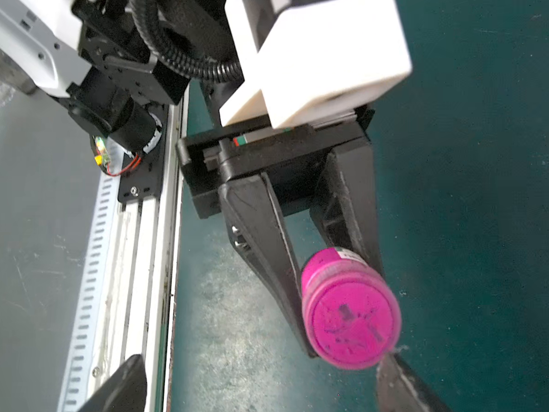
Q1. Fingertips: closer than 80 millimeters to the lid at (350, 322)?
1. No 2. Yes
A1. 2

